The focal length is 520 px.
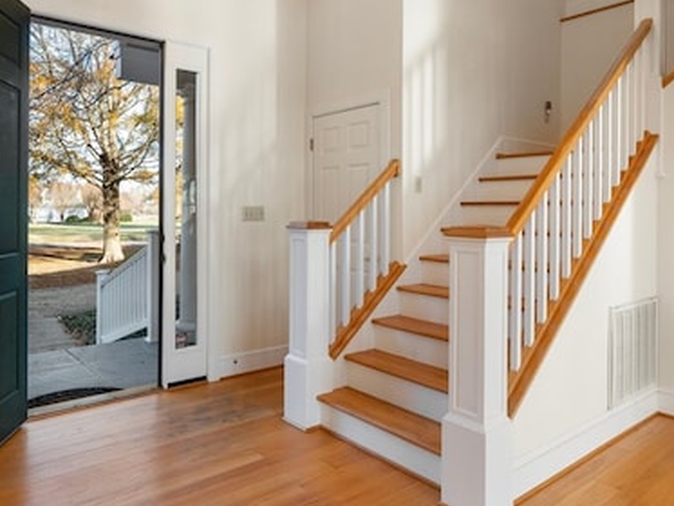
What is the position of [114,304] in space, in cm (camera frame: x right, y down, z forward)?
(-265, 61, 592)

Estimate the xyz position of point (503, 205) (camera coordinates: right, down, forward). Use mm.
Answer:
(1142, -340, 3749)

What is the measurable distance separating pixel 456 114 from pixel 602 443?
2346 millimetres

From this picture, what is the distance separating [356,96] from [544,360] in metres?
2.28

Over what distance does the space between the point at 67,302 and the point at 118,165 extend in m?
1.99

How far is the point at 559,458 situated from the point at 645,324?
119cm

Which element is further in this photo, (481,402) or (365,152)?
(365,152)

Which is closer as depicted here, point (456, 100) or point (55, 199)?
point (456, 100)

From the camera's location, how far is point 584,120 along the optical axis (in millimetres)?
2774

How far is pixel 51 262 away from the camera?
7.04 metres

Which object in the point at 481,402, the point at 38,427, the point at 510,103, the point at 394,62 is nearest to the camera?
the point at 481,402

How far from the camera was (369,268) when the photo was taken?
3718 millimetres

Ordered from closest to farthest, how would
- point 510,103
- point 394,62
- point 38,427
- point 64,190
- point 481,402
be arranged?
1. point 481,402
2. point 38,427
3. point 394,62
4. point 510,103
5. point 64,190

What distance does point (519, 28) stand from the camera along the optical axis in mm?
4544

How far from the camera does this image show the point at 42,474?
2.41m

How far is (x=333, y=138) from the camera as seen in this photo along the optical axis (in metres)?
4.11

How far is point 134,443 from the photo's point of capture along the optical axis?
2772 mm

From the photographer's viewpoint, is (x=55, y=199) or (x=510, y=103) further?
(x=55, y=199)

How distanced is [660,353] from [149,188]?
18.5 ft

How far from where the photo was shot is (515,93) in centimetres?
451

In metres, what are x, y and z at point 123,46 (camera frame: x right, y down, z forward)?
(-1.70, -1.64, 3.93)

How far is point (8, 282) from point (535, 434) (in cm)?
281

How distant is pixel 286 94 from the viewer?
4.20m
